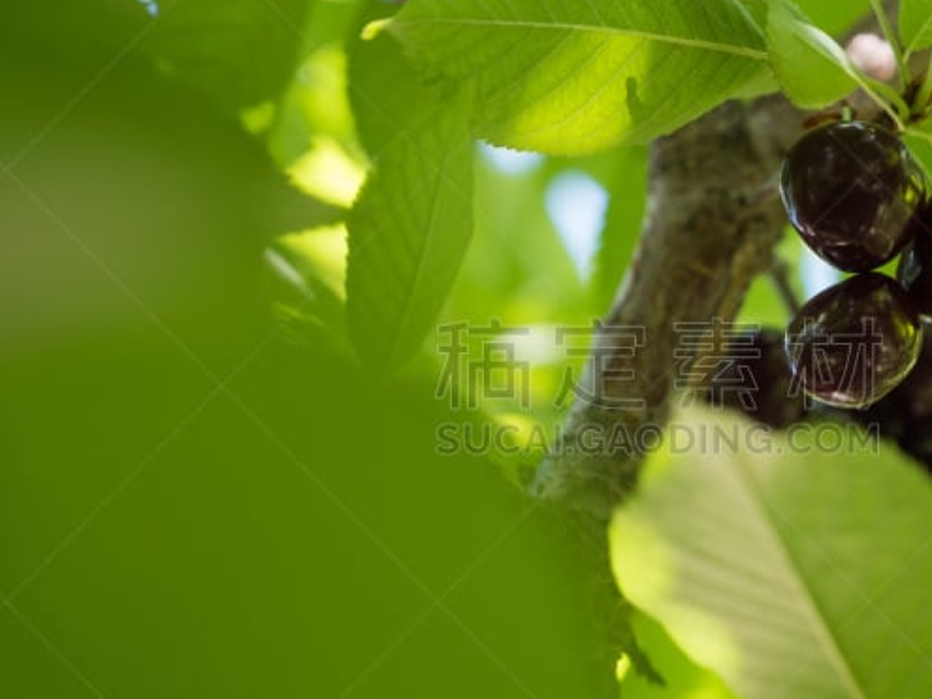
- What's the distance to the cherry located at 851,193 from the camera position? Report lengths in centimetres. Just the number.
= 34.2
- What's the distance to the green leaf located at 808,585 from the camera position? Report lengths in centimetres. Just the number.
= 27.3
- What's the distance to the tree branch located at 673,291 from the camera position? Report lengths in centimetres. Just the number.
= 40.7
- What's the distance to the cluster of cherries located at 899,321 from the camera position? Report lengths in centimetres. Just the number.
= 35.0
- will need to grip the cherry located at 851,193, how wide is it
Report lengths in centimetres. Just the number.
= 2.3
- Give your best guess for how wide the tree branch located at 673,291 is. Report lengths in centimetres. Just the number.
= 2.3
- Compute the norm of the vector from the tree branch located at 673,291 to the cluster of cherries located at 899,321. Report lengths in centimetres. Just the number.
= 6.9
